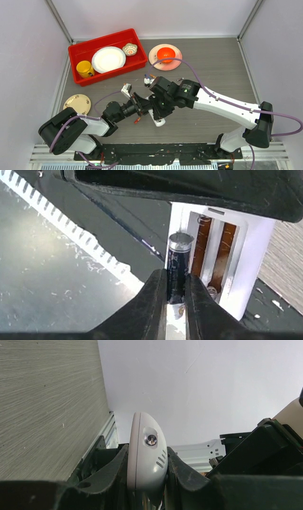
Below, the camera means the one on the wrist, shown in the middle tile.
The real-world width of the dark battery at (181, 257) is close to 10 millimetres.
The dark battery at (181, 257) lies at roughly 136 millimetres from the camera.
